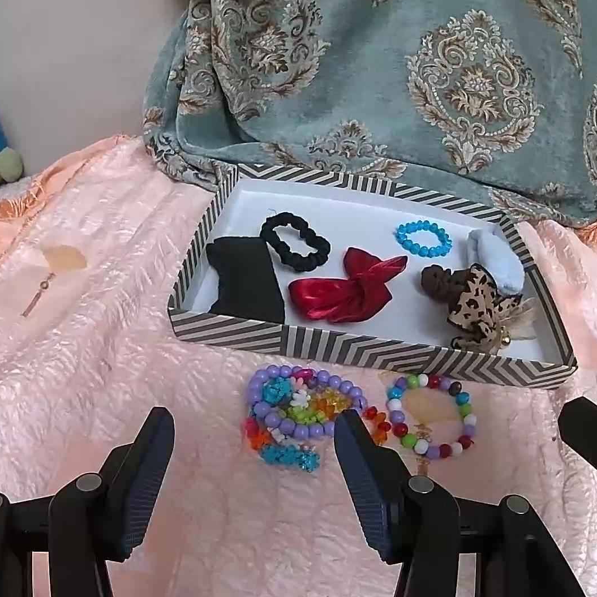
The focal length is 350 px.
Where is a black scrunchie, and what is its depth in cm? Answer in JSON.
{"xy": [299, 263], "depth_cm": 28.7}
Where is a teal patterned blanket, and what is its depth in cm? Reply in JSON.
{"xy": [494, 82], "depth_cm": 30.1}
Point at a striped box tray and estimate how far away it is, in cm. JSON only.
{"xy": [195, 325], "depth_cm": 23.4}
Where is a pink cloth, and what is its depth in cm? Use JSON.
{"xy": [255, 588], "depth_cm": 15.1}
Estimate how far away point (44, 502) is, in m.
0.069
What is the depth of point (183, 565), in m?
0.159
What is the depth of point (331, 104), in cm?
39.2
